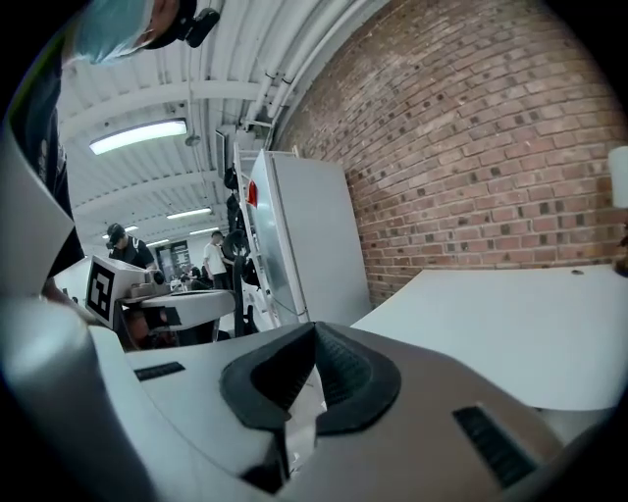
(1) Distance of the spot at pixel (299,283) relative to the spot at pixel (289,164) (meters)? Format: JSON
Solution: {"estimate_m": 0.644}
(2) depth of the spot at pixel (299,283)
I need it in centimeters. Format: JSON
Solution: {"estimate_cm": 73.0}
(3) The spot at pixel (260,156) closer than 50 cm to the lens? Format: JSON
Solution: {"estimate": false}
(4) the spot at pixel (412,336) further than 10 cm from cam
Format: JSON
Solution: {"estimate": true}
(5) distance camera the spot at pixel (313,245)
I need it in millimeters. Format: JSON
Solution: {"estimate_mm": 787}
